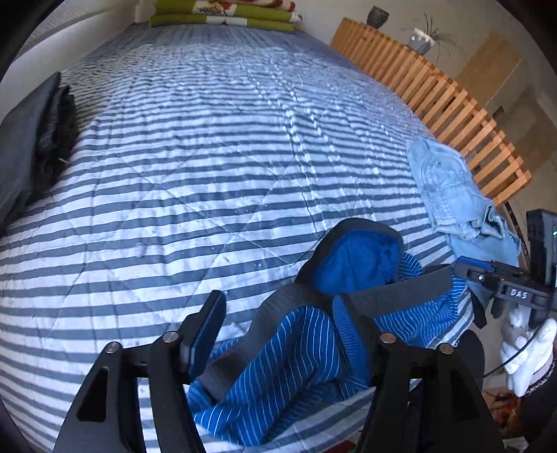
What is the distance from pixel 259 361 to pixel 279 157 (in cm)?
24.0

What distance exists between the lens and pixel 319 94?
0.40 metres

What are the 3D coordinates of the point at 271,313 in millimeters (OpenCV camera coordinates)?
(-6, 51, 137)

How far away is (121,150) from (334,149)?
1.034ft

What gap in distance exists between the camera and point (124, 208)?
17.9cm

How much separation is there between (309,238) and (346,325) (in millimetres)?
140

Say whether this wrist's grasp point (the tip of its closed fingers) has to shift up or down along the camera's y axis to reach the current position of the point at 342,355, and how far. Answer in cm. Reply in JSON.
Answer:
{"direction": "down", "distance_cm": 4.9}

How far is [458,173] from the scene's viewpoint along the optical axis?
35.2 cm

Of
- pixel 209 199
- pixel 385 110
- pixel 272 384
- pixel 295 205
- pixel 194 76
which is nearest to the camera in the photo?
pixel 272 384

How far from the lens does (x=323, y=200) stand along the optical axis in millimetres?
260

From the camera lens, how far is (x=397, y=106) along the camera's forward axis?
598mm

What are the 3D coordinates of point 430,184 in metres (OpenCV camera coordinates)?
(0.308, -0.109, 0.350)

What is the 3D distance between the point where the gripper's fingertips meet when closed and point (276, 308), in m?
0.02

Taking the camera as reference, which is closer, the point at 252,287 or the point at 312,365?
the point at 312,365

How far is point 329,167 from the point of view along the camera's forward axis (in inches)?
11.50

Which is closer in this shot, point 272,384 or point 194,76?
point 272,384

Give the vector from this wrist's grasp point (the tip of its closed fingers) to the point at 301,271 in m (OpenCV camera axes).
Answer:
(0.021, -0.002, 0.072)

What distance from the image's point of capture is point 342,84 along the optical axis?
1.643 feet

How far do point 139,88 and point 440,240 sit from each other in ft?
2.09

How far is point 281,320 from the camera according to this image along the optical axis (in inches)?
5.14

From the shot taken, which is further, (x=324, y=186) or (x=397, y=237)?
(x=324, y=186)

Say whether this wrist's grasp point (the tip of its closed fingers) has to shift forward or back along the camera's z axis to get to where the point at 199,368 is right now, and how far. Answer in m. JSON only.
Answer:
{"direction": "back", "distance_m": 0.061}

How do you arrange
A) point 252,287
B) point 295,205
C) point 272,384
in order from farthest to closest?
point 295,205
point 252,287
point 272,384

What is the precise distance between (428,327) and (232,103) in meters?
0.43

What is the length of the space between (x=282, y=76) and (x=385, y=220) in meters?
0.41

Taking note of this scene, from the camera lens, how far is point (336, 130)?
350 millimetres

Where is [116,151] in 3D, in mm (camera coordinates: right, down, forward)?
(-212, -112, 201)
